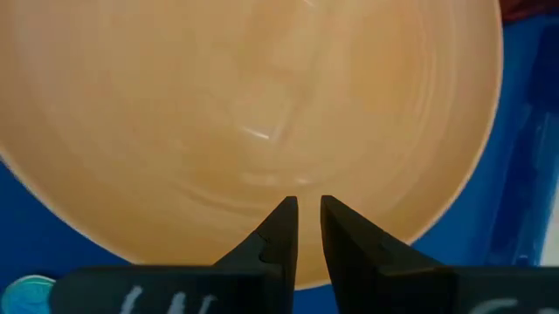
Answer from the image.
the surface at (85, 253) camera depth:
12.9 cm
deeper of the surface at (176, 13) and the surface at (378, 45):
the surface at (378, 45)
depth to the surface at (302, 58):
15.6 cm
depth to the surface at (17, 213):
12.5 cm
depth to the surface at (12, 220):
12.4 cm
